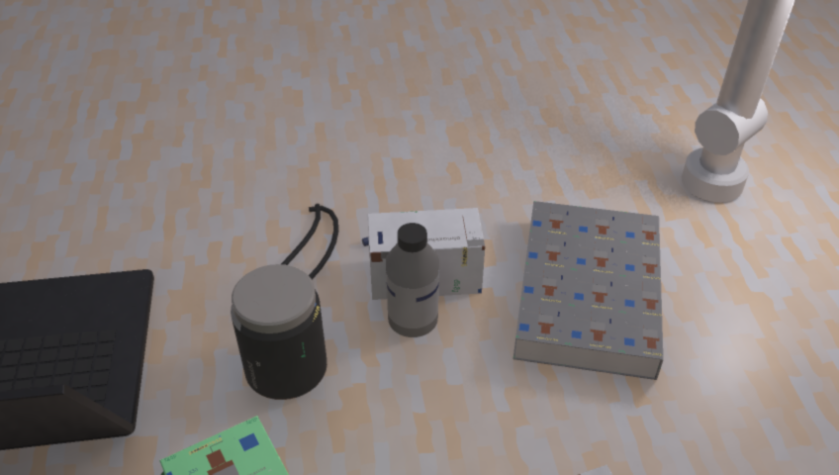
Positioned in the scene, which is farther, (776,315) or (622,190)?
(622,190)

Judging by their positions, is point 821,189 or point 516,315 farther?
point 821,189

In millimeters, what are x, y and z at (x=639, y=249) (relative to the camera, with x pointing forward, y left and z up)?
(960, -250, -14)

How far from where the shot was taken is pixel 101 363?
870 millimetres

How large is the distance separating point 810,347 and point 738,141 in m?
0.253

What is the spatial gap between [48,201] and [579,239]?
0.665 meters

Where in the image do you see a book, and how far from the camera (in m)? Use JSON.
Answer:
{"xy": [592, 291], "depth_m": 0.914}

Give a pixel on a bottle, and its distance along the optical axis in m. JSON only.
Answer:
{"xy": [413, 283], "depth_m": 0.853}

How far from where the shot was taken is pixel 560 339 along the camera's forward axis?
0.865 meters

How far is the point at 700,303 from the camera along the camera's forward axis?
0.947 m

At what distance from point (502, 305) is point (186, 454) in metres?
0.457

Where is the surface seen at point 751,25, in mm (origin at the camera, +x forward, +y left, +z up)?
(920, -362, 231)

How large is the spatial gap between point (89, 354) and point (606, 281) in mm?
556

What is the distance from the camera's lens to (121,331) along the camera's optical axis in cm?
90.3

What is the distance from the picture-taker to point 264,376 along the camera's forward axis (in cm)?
82.2

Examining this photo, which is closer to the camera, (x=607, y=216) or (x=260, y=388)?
(x=260, y=388)

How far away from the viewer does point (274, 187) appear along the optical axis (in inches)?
43.01

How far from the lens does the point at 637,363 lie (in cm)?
86.1

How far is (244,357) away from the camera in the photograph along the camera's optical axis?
821 millimetres
